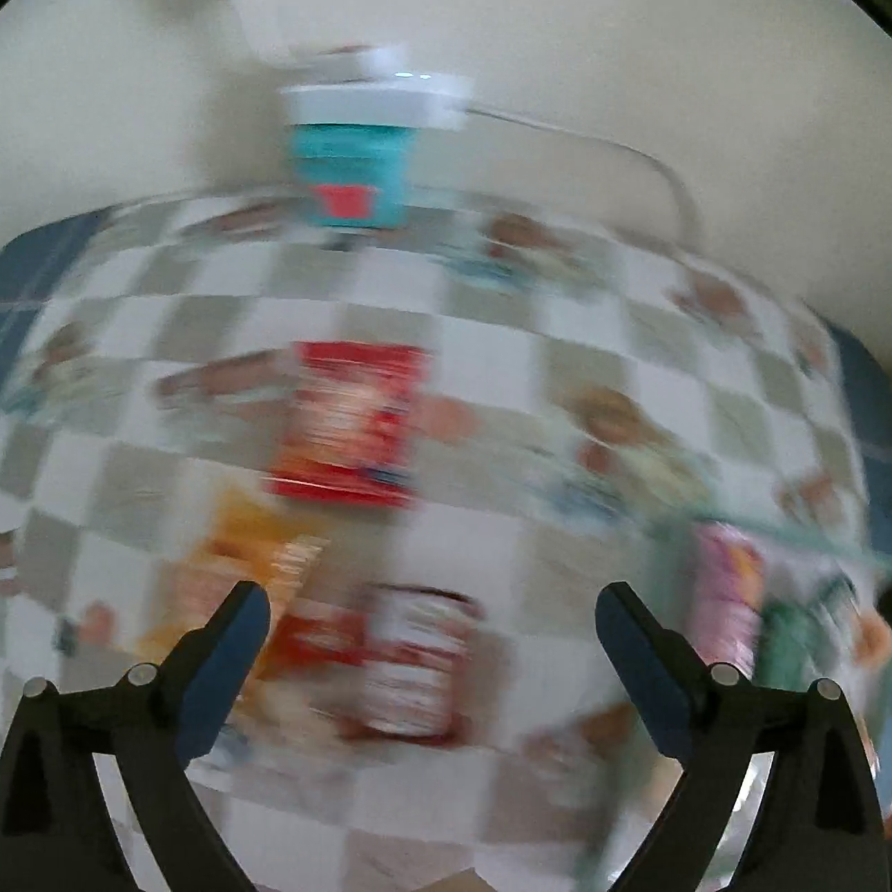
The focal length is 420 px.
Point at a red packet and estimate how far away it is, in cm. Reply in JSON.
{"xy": [345, 447], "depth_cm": 19.7}
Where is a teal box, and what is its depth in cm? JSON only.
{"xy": [353, 167], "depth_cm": 23.0}
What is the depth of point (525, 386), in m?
0.248
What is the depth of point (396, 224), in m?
0.296
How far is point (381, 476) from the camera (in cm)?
20.6
